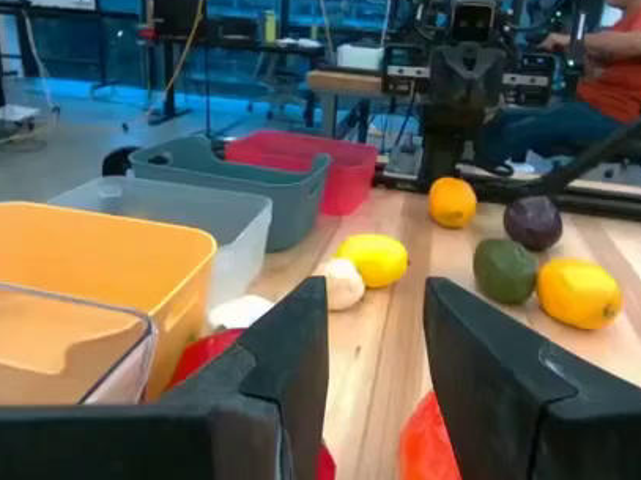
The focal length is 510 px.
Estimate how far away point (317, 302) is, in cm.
9.2
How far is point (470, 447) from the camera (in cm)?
8.0
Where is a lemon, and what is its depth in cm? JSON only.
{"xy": [375, 251], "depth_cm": 46.7}
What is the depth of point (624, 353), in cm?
40.8
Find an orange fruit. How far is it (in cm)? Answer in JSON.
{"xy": [452, 194], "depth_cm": 62.3}
